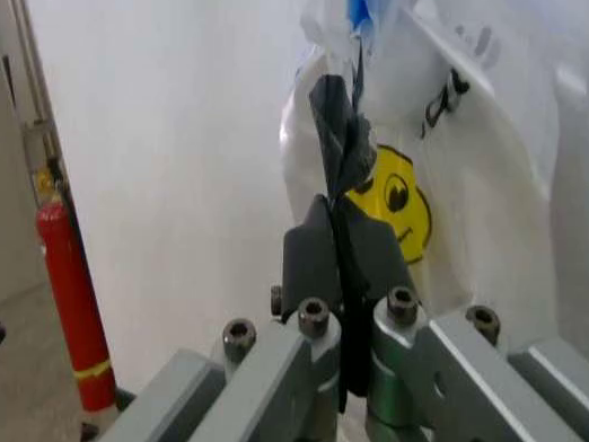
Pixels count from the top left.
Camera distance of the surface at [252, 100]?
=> Roughly 52.5 cm.
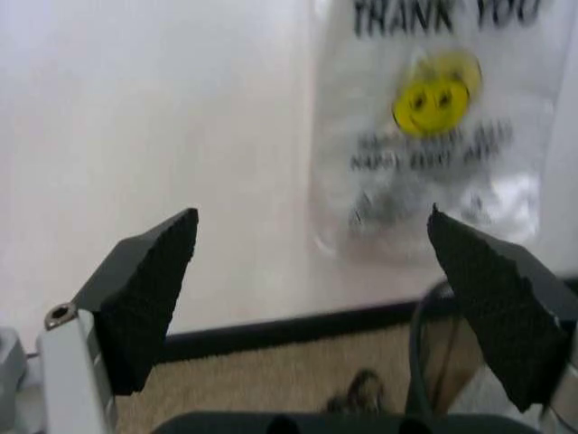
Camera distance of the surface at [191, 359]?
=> Roughly 54.9 cm.
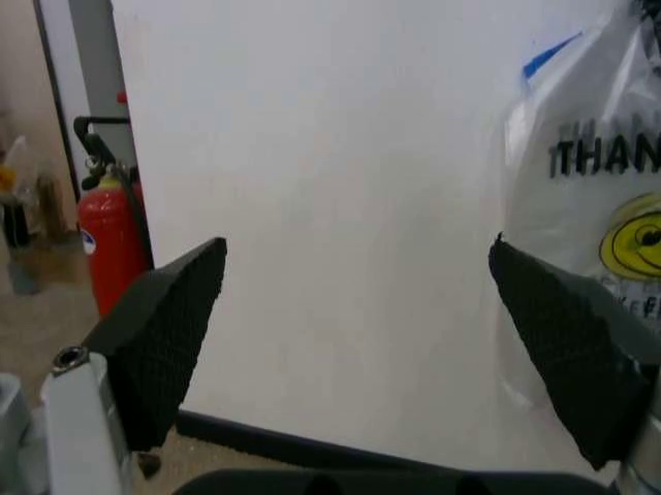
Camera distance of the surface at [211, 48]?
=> Roughly 54.0 cm.
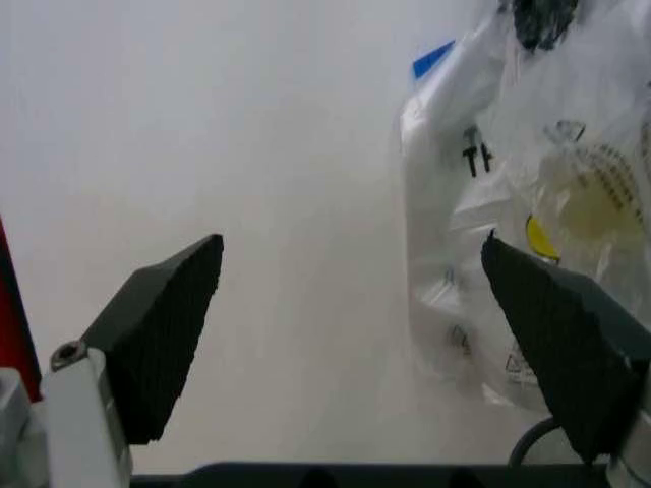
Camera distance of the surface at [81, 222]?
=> Roughly 51.1 cm.
